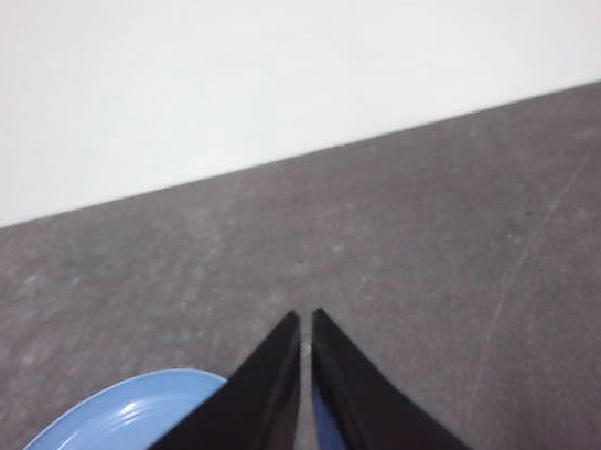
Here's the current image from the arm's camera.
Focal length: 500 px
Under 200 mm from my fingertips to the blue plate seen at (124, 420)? no
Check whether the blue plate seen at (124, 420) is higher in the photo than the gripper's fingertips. no
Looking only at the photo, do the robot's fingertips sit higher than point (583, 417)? yes
